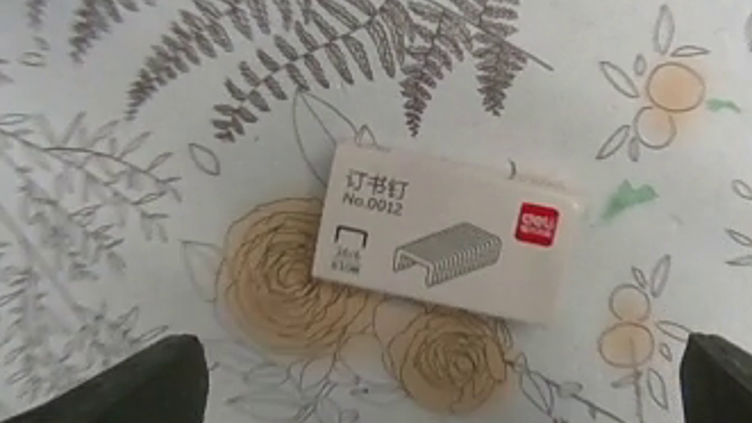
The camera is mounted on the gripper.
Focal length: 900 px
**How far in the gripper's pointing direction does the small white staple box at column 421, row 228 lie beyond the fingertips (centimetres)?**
4.6 centimetres or so.

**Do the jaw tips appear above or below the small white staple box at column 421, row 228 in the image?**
In the image, the jaw tips are below the small white staple box at column 421, row 228.

